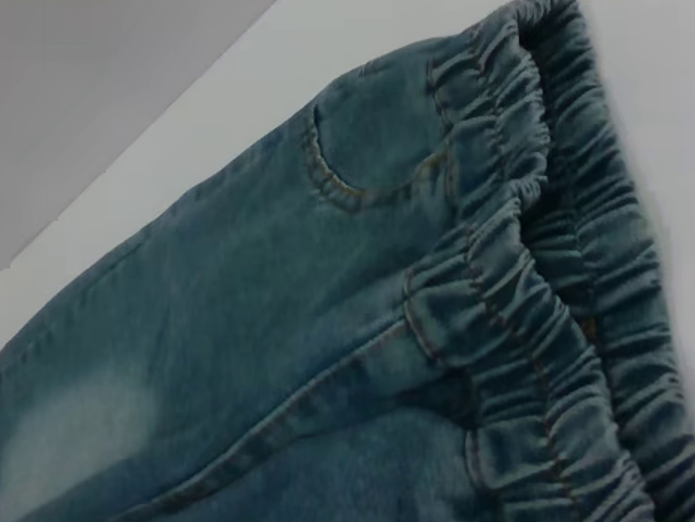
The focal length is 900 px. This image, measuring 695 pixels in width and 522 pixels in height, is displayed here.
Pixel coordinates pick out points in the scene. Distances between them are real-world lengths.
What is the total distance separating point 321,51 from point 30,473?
0.289 m

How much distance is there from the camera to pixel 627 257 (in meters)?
0.257

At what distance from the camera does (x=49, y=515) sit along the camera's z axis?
0.410 metres

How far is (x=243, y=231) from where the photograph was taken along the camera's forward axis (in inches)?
16.29

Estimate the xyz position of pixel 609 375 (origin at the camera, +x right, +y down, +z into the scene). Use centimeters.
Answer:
(7.0, 3.0, 24.7)

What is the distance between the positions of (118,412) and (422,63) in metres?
0.244

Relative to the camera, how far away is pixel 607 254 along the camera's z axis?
0.260 metres

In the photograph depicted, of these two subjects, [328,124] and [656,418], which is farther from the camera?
[328,124]

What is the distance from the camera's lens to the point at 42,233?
65.6cm

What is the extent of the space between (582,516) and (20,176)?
48.7cm

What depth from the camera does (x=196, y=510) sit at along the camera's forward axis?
0.341 meters

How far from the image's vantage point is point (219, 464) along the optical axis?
328 millimetres

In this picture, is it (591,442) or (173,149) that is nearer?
(591,442)

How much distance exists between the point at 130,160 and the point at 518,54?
1.143 ft

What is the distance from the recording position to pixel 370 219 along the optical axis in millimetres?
345

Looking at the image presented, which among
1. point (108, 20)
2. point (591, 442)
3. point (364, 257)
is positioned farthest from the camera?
point (108, 20)

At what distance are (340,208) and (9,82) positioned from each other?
0.277 metres

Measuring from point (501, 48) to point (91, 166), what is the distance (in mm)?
381

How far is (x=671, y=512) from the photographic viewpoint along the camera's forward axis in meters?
0.224

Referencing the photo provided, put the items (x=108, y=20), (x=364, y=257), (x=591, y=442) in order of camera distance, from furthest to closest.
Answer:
(x=108, y=20) → (x=364, y=257) → (x=591, y=442)

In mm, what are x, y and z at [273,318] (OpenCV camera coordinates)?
(-31, 24, 379)

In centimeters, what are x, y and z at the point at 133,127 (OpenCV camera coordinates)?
(-13.8, -8.6, 57.6)

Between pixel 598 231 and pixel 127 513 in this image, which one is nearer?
pixel 598 231
